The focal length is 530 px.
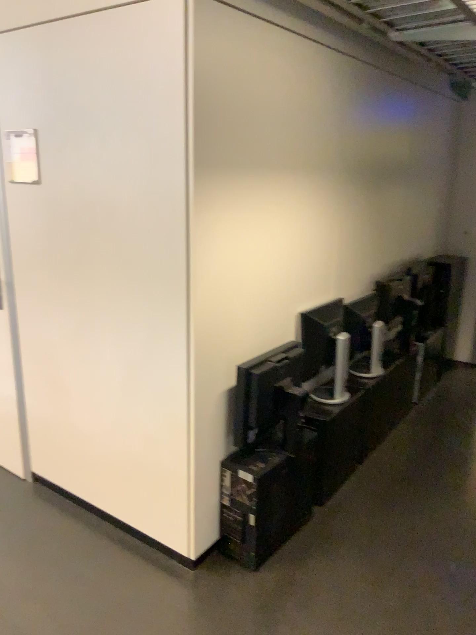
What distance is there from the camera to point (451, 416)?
11.4 ft

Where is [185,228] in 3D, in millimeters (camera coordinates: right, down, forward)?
(-172, -277, 1787)

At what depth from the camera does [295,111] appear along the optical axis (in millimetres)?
2215

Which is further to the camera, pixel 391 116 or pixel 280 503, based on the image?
pixel 391 116

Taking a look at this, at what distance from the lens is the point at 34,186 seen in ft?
7.34

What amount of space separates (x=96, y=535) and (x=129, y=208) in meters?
1.43

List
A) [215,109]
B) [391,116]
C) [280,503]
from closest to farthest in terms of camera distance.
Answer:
[215,109] < [280,503] < [391,116]

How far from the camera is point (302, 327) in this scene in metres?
2.42

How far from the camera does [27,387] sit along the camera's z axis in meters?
2.59

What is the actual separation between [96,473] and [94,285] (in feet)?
2.90

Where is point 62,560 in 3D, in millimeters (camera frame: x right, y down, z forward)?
(-718, 1025, 2176)

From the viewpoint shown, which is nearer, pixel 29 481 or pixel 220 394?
pixel 220 394

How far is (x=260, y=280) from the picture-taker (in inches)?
86.7

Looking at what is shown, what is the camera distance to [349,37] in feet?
8.14

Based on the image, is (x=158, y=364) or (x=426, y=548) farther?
(x=426, y=548)

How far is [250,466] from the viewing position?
2117mm

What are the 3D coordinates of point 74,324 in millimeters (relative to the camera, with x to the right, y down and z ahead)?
(-692, 61, 2256)

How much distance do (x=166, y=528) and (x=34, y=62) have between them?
1927mm

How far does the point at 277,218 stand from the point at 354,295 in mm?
1009

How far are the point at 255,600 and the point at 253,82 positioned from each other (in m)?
1.93

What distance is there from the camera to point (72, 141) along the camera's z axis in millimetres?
2031

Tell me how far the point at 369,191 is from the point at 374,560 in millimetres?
1909

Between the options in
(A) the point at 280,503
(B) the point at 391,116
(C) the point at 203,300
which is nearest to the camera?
(C) the point at 203,300
